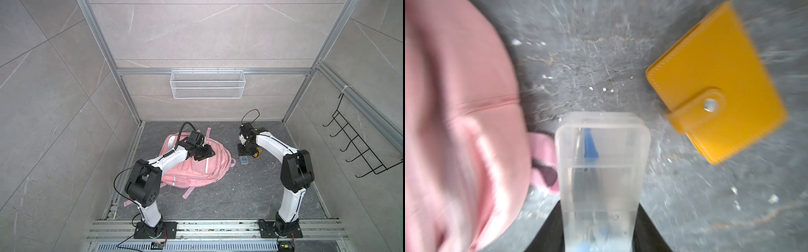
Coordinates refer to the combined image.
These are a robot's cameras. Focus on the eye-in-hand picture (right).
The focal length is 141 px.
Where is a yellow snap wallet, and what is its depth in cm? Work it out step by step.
Position in the image: (717, 87)
Endpoints: (684, 35), (747, 146)
Size in the image = √((747 − 684)² + (146 − 35)²) = 128 px
True size ≈ 11.0 cm
Depth = focal length × true size / size in the image = 141 × 11.0 / 128 = 12.1 cm
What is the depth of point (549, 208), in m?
0.181
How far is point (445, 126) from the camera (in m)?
0.087
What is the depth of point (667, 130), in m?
0.149
